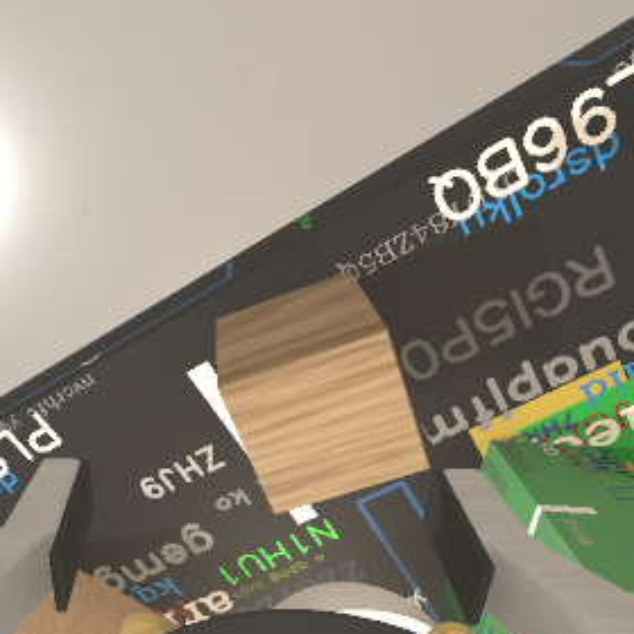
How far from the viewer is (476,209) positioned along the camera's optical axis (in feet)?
0.781

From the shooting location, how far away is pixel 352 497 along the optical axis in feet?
0.938

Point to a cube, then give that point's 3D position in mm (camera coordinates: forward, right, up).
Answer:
(318, 395), at (194, -2, -26)

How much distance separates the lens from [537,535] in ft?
0.799

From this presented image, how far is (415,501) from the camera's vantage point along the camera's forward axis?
29.2 centimetres

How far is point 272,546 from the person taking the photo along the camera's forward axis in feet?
0.957

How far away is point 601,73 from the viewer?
0.226 metres

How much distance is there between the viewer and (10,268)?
3.042ft

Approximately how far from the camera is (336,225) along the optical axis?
231 mm
